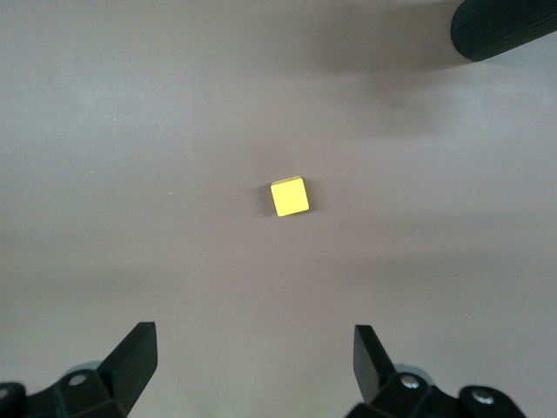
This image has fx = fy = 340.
> What's the depth to the block at pixel <289, 197>? (in centimeters)
51.3 cm
> Length of the straight line joining the spot at <533, 119> and the block at pixel <289, 197>? (in centimeters)
41.9 cm
> How far into the scene is the spot at <533, 119>, counting from the camera? (in centimeters)
54.4 cm
> If I'm looking through this camera, how far away is the spot at <105, 252>? (in centimeters)
57.9 cm
> From the camera, how far is the spot at <43, 377>? (in centimeters)
62.6 cm
